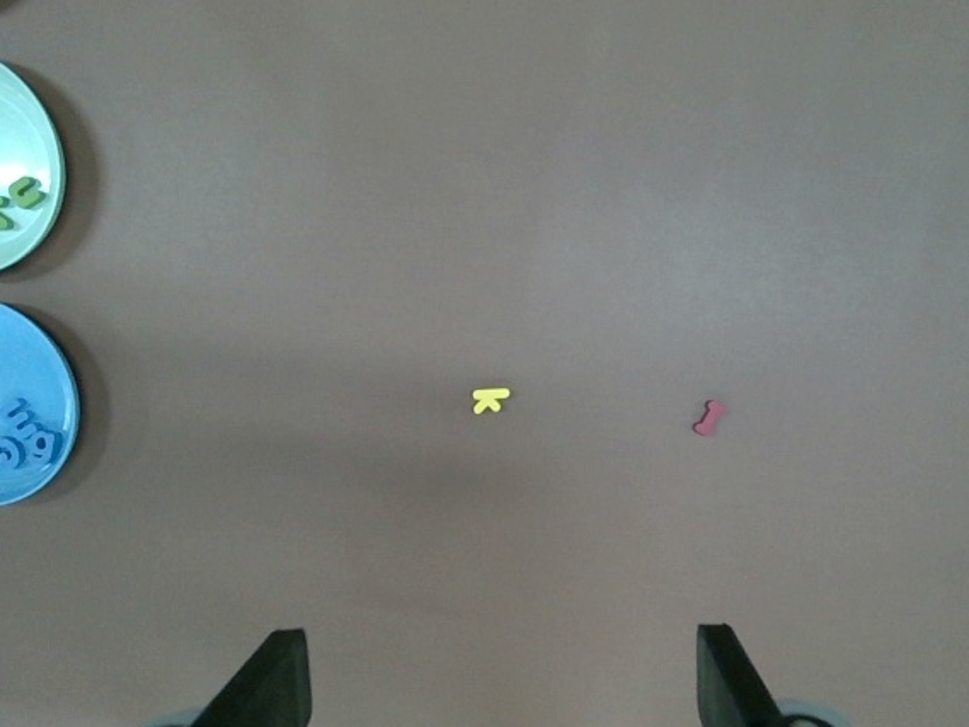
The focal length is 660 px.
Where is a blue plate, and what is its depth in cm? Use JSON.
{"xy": [40, 397], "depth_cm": 62.2}
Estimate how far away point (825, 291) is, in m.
0.582
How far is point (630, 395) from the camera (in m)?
0.602
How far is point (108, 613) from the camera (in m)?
0.655
